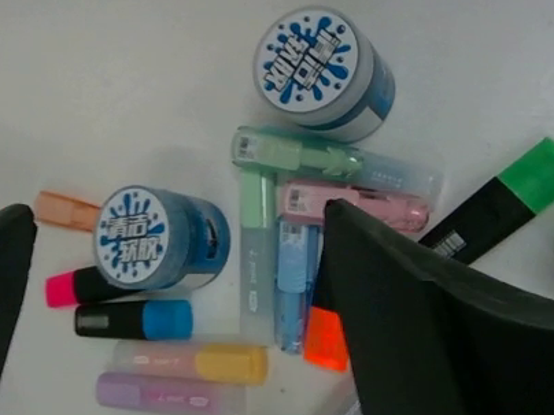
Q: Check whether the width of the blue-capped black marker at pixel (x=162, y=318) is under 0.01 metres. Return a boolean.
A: false
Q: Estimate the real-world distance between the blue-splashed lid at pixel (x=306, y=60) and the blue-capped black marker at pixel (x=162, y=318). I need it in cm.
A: Around 20.2 centimetres.
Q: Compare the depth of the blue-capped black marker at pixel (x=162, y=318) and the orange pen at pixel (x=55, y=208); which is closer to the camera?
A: The blue-capped black marker is in front.
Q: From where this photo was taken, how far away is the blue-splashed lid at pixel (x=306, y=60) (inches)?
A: I'd say 11.6 inches.
